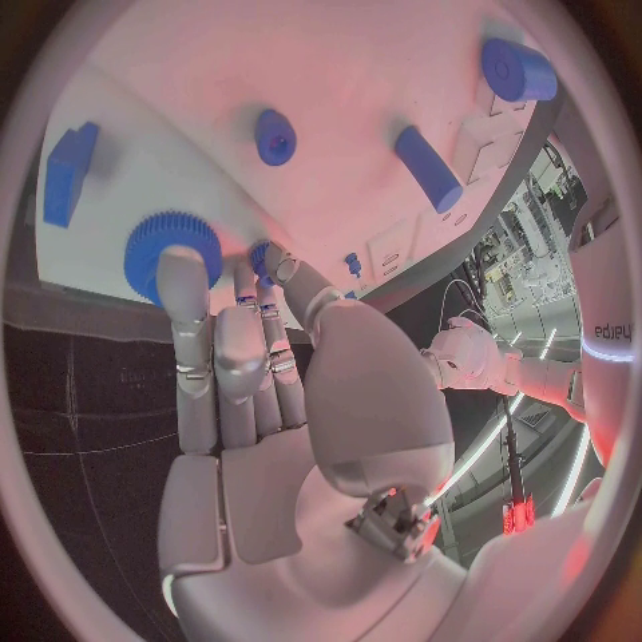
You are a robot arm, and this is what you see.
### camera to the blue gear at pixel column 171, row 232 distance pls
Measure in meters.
About 0.067 meters

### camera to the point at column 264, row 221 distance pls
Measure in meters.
About 0.107 meters

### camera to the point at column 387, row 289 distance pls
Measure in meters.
About 0.384 meters

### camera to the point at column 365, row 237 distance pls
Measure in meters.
About 0.167 meters

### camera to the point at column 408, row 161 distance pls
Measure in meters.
About 0.074 meters

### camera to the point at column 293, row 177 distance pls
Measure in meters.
About 0.080 meters

